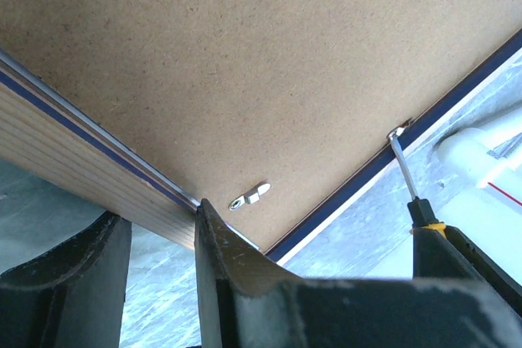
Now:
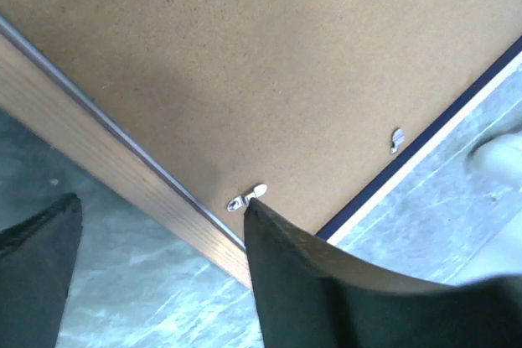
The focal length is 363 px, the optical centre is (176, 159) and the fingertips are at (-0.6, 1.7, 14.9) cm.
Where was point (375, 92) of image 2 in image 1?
[387, 85]
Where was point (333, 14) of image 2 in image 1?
[365, 11]
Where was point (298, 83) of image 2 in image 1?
[316, 84]
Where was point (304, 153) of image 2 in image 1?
[309, 149]
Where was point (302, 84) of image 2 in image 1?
[320, 85]
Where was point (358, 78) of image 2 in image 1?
[374, 73]
